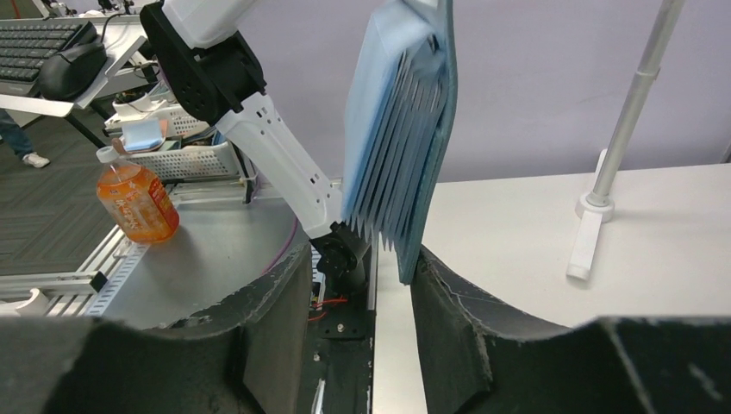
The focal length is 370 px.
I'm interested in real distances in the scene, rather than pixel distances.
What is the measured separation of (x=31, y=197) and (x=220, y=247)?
276.3cm

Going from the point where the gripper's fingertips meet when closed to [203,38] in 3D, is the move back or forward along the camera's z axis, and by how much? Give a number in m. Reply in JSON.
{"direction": "forward", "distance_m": 0.226}

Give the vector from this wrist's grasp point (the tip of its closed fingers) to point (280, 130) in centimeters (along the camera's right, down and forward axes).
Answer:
(-10.1, -11.3, 31.2)

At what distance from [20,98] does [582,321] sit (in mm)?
813

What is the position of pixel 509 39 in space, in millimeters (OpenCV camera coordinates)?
(255, -294, 645)

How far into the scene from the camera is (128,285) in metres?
0.672

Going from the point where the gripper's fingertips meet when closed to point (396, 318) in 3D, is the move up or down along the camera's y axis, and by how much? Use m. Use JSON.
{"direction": "down", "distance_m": 0.147}

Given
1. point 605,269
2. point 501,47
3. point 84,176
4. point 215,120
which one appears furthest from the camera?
point 84,176

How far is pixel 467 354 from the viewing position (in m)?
0.063

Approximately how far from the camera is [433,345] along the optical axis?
9.5 cm

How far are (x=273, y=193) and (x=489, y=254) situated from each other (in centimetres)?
48.2

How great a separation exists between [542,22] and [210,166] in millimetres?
745

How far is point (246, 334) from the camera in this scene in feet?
0.215

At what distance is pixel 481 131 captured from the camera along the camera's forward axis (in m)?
0.760

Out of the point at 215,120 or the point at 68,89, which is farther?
the point at 68,89

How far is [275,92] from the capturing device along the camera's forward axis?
2.429ft

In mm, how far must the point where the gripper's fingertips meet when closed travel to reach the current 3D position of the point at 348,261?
370

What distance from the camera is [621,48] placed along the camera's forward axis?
0.639m

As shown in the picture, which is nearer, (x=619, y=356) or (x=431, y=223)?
(x=619, y=356)

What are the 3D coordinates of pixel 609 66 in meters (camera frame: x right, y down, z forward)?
(0.439, -0.253, 0.660)

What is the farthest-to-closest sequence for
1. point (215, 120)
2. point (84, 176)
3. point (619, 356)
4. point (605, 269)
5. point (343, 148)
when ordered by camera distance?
point (84, 176), point (343, 148), point (605, 269), point (215, 120), point (619, 356)

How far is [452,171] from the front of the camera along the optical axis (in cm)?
82.6

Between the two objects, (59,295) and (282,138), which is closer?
(282,138)

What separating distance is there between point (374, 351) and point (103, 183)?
0.563m

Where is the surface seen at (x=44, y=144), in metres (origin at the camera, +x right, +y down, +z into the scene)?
(-2.836, -0.567, 3.279)

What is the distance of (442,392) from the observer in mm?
84

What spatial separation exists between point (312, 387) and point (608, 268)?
472mm
